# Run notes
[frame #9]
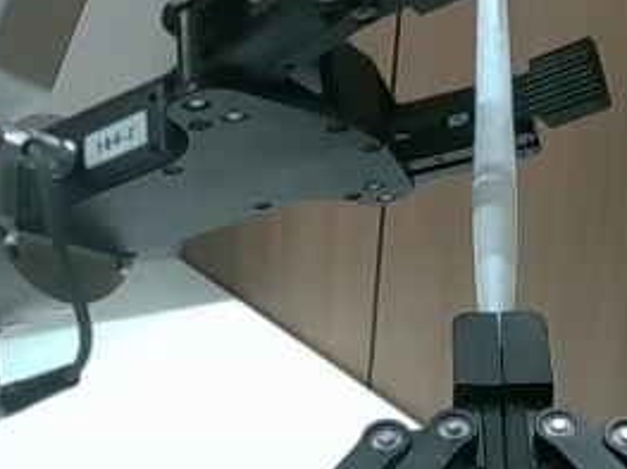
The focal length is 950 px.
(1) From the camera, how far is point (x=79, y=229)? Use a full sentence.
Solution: Point (x=79, y=229) has a depth from the camera of 29 cm.
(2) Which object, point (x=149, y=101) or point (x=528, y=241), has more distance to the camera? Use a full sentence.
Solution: Comparing point (x=528, y=241) and point (x=149, y=101), the more distant object is point (x=528, y=241).
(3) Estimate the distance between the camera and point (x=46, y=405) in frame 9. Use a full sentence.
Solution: The distance between the lens and point (x=46, y=405) in frame 9 is 70 cm.
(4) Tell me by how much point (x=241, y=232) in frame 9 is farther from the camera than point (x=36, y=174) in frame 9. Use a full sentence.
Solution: Point (x=241, y=232) in frame 9 is more remote from the camera than point (x=36, y=174) in frame 9 by 67 cm.
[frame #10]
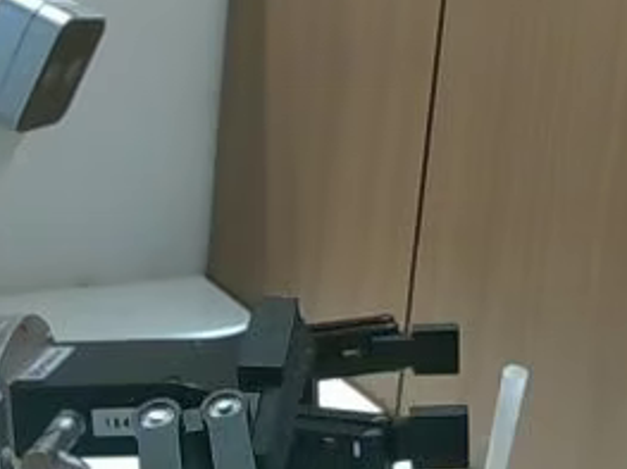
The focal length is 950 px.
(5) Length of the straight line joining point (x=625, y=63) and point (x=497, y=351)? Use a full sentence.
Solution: A string stretched from point (x=625, y=63) to point (x=497, y=351) would measure 23 cm.
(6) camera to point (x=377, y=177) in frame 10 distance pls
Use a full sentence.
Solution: Relative to the camera, point (x=377, y=177) in frame 10 sits at a depth of 78 cm.
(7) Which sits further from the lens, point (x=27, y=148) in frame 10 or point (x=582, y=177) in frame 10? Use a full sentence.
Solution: Looking at point (x=582, y=177) in frame 10 and point (x=27, y=148) in frame 10, the one further back is point (x=27, y=148) in frame 10.
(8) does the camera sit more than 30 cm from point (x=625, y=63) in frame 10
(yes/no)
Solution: Yes
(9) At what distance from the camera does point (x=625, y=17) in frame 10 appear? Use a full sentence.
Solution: The estimated depth of point (x=625, y=17) in frame 10 from the camera is 53 cm.
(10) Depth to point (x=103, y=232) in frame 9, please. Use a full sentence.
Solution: The photo places point (x=103, y=232) in frame 9 at a depth of 29 cm.
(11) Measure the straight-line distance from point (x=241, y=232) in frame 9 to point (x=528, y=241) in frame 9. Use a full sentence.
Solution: Point (x=241, y=232) in frame 9 and point (x=528, y=241) in frame 9 are 41 cm apart.
